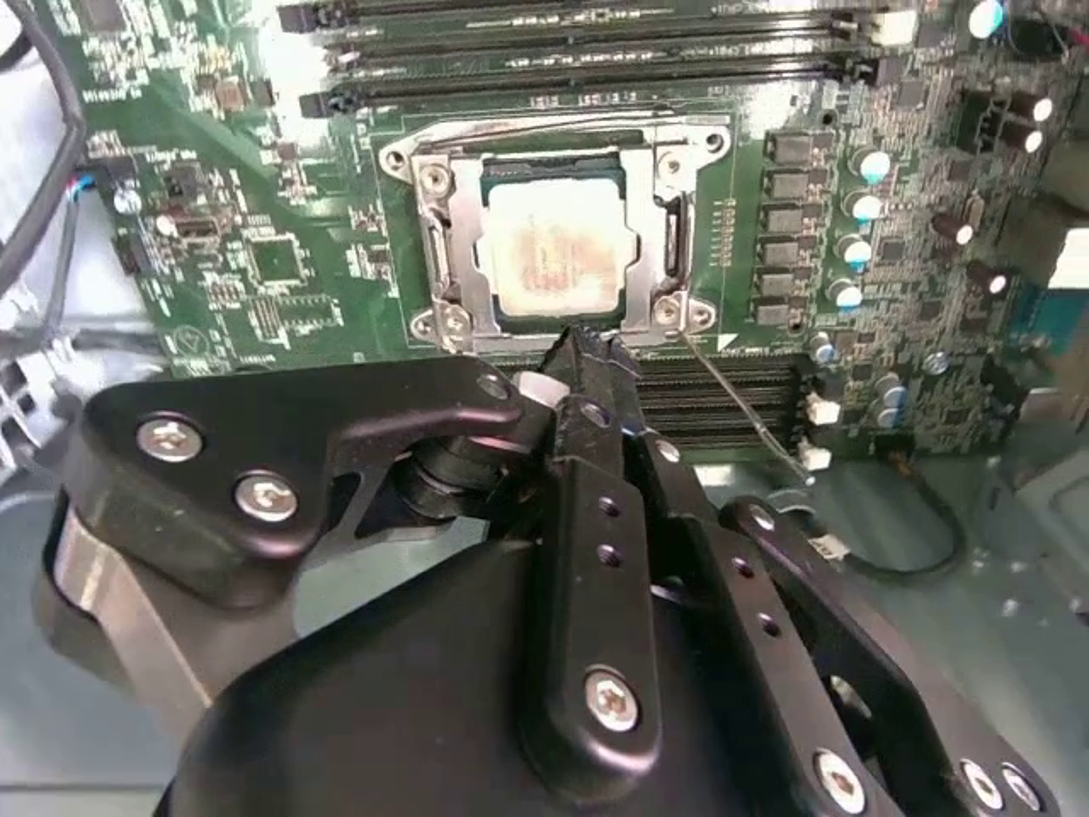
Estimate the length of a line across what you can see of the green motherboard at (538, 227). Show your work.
True span ≈ 27.9 cm
Opposite edges: (116, 227), (1003, 227)
Span in the image = 1003 - 116 = 887 px
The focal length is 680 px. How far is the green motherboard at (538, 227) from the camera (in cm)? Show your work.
Depth = focal length · true span / span in the image = 680 · 27.9 / 887 = 21.4 cm
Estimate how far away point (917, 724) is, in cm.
8.5
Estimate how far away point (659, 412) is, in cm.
24.6
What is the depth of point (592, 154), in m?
0.19
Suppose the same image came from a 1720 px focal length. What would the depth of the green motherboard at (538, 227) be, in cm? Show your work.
Depth = focal length · true span / span in the image = 1720 · 27.9 / 887 = 54.1 cm
